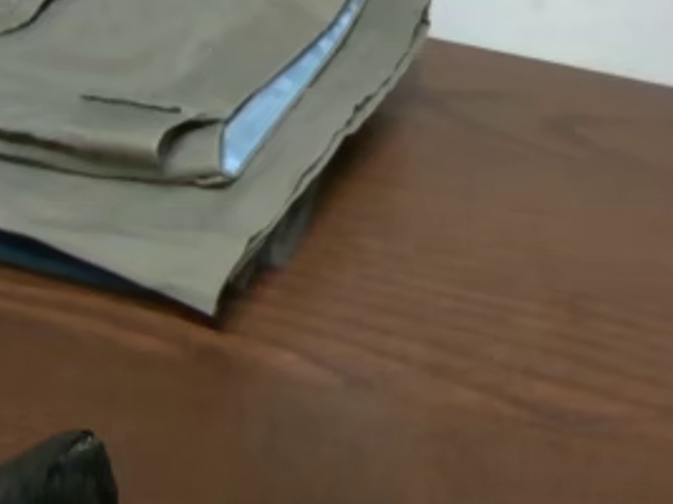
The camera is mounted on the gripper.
Less than 0.1m between the lens and the spot at pixel (316,288)? Write 1 for yes and 0 for no.
0
Less than 0.5m between the lens and the spot at pixel (485,401)? Write 1 for yes and 0 for no.
1
Less than 0.18m between the lens and the spot at pixel (515,412)? Write 1 for yes and 0 for no.
0
Less than 0.2m between the lens and the spot at pixel (311,238)? Write 1 for yes and 0 for no.
0
Less than 0.6m between the lens and the spot at pixel (349,129)? Write 1 for yes and 0 for no.
1
